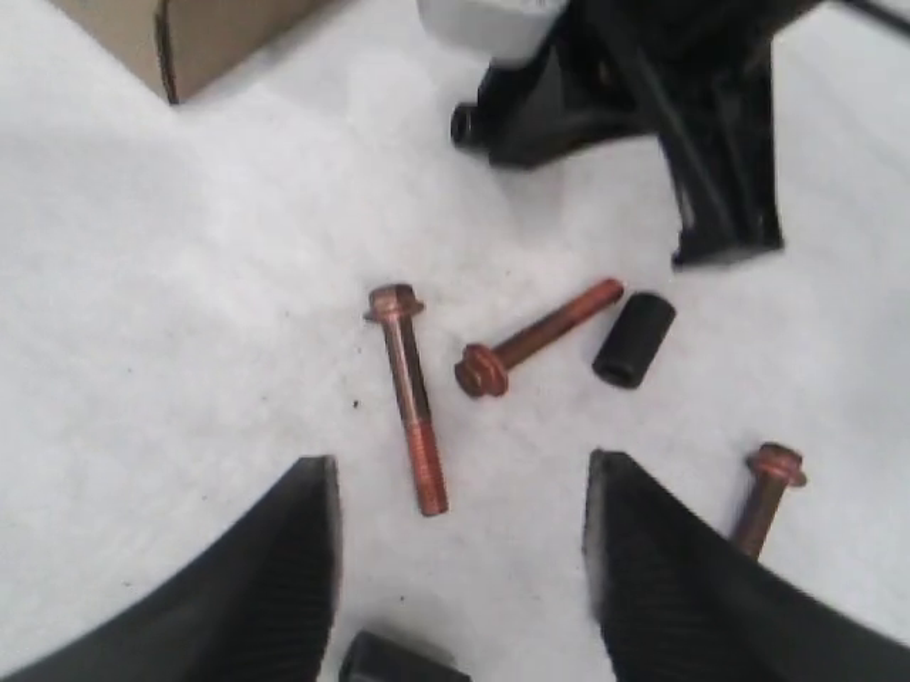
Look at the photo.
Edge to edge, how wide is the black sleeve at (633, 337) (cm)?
1.7cm.
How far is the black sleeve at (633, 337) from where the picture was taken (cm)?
22.8cm.
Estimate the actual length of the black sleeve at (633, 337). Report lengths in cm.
3.3cm.
